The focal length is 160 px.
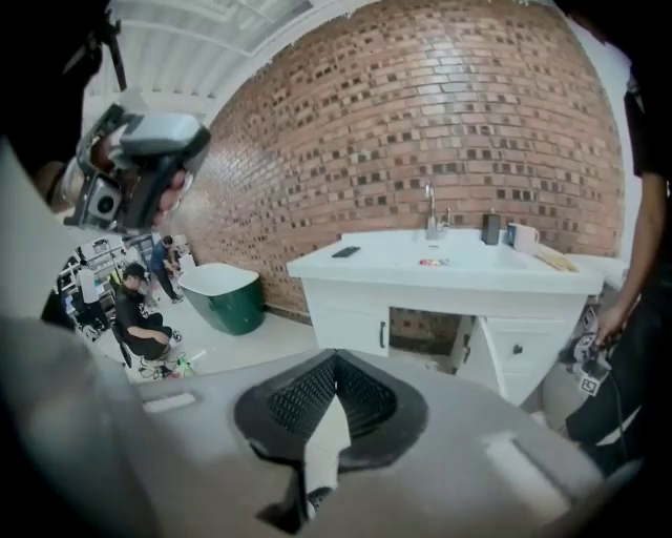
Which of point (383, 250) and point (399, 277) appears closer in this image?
point (399, 277)

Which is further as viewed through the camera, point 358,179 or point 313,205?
point 313,205

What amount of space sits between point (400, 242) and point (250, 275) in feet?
4.868

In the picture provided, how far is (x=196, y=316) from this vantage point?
70.00 inches

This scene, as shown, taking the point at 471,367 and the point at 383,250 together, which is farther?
the point at 383,250

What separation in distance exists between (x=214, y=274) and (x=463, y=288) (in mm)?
2342

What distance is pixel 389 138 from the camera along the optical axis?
64.6cm

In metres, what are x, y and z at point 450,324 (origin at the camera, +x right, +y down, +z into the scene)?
(0.648, 0.309, 0.768)

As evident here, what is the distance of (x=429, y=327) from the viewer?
32.85 inches

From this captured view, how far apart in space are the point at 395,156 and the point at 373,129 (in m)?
0.191

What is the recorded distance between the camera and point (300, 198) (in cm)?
102.4

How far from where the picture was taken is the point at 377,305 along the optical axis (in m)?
0.496

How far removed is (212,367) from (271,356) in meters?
0.555

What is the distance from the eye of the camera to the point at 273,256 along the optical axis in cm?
138.5

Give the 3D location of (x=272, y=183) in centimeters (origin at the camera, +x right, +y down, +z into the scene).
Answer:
(-49.9, -66.9, 109.0)

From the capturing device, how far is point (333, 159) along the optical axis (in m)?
0.820

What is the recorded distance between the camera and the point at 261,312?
161.5 cm

